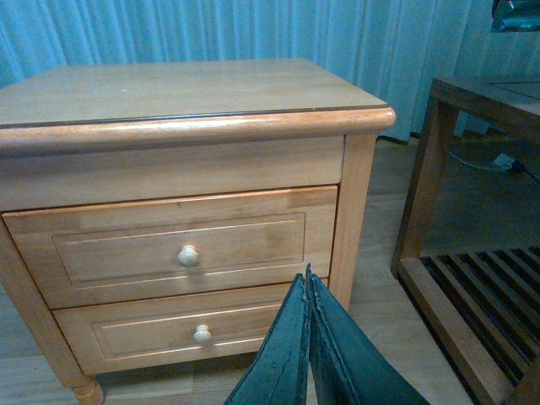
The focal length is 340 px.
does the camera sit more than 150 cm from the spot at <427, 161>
no
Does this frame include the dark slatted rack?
yes
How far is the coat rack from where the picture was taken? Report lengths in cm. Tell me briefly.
I can't answer that: there isn't a coat rack in the photo.
